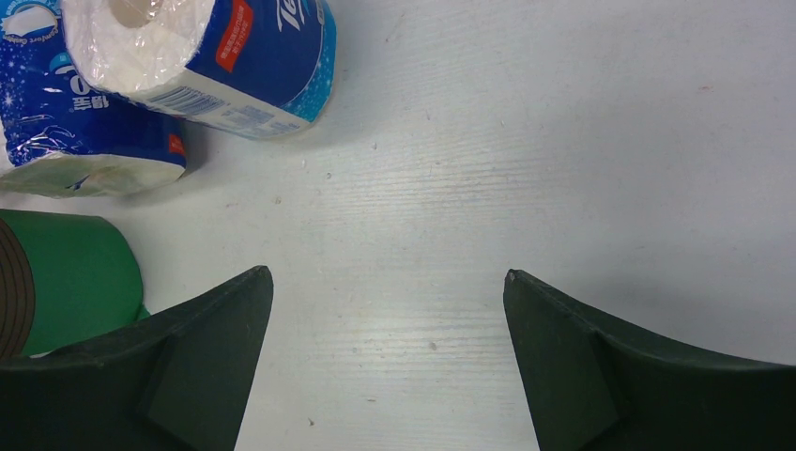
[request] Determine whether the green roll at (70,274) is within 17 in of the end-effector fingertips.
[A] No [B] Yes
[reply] [B] Yes
